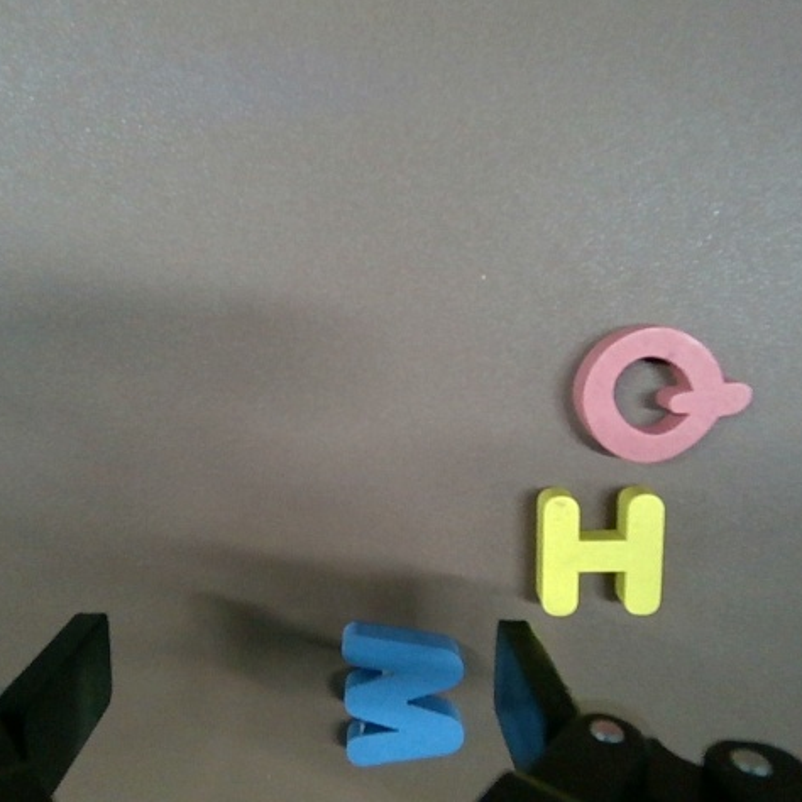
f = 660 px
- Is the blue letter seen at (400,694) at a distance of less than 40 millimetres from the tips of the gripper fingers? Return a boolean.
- true
